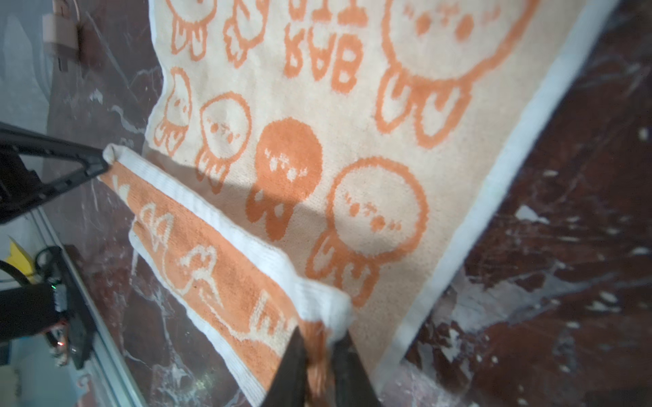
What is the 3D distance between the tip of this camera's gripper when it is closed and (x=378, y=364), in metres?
0.037

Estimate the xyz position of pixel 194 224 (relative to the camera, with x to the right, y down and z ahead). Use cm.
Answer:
(-8.1, 1.2, 15.2)

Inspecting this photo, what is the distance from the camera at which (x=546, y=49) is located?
0.076 metres

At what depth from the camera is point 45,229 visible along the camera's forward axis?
1.374ft

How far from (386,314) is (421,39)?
0.110m

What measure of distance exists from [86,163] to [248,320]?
194 millimetres

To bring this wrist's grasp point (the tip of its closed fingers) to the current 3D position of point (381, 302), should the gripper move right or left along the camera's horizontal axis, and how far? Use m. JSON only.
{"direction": "right", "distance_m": 0.030}

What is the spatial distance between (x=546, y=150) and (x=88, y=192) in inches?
17.84

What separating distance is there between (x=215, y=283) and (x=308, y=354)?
0.082 metres

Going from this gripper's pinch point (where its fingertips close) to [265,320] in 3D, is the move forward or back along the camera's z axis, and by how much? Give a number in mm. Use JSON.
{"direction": "forward", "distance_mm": 18}

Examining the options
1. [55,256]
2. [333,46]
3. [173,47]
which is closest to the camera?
[333,46]

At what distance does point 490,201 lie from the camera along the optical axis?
88 mm

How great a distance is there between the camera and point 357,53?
10.8 centimetres

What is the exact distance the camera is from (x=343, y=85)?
113 millimetres

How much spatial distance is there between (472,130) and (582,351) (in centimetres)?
8.0

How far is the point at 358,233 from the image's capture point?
110mm

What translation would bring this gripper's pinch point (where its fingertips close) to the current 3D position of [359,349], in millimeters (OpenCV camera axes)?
(21, 13, 13)

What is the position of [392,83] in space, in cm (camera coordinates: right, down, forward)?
(3.2, -4.9, 10.0)

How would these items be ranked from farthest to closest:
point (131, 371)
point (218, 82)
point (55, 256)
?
point (55, 256), point (131, 371), point (218, 82)

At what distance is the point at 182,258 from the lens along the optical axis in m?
0.157

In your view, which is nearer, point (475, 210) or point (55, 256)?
point (475, 210)

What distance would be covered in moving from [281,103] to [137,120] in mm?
201

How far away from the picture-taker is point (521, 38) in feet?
0.257

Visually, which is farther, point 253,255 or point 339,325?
point 253,255

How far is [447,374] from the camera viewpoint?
0.098 metres

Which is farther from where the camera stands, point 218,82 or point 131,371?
point 131,371

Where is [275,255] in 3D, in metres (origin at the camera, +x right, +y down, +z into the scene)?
(-0.020, 0.023, 0.109)
